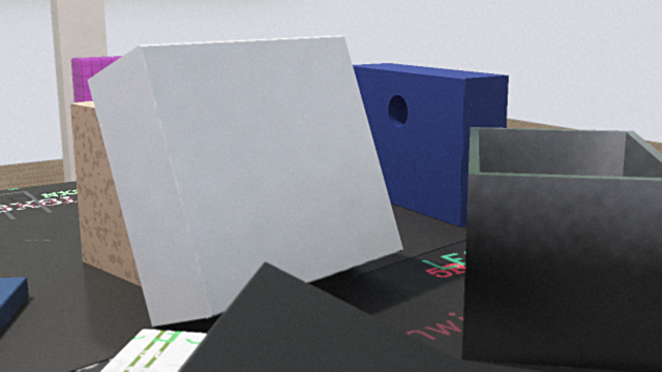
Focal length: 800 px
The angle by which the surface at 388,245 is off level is 69°.
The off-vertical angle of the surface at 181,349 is 90°.
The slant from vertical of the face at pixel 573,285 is 0°.
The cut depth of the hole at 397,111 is 0.4 inches.
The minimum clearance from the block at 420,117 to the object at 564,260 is 2.5 inches.
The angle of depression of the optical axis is 13°.
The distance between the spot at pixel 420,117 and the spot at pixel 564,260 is 7.9 inches.
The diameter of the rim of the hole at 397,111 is 0.7 inches.
